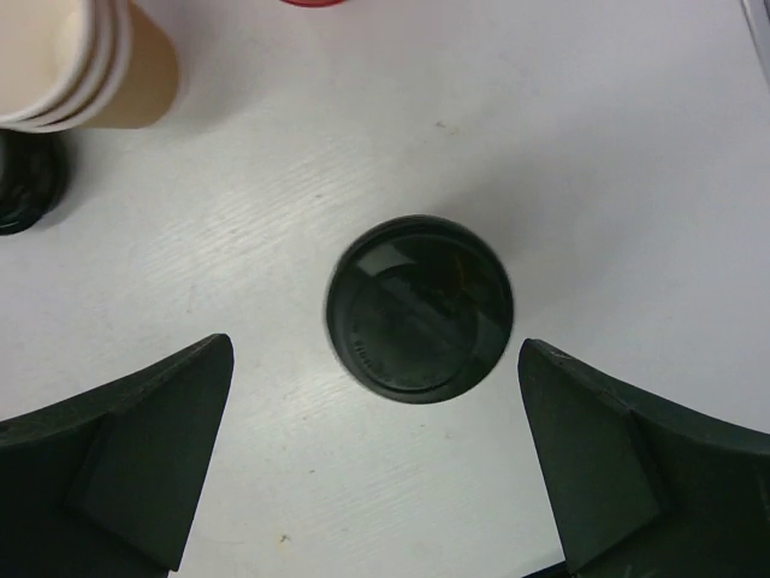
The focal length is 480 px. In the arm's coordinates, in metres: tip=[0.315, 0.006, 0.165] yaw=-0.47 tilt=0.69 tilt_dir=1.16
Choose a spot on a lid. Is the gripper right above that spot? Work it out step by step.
Lid: at (420, 307)
Where the gripper would land: (381, 303)
Offset right in the image ≈ 0.018 m
Offset up in the image ≈ -0.002 m
Image right, in the arm's axes = (cos(yaw), sin(yaw)) = (cos(-0.47), sin(-0.47)) = (0.892, -0.453)
Image up, in the arm's axes = (-sin(yaw), cos(yaw)) = (0.453, 0.892)
Move = offset right × image right + offset up × image up = 0.018 × (0.892, -0.453) + (-0.002) × (0.453, 0.892) = (0.015, -0.010) m
New position = tip + move = (0.315, 0.006) + (0.015, -0.010) = (0.330, -0.004) m
Distance to move = √(0.015² + (-0.010)²) = 0.018 m
Lined up (within 0.02 m)? 0.018 < 0.02, so yes
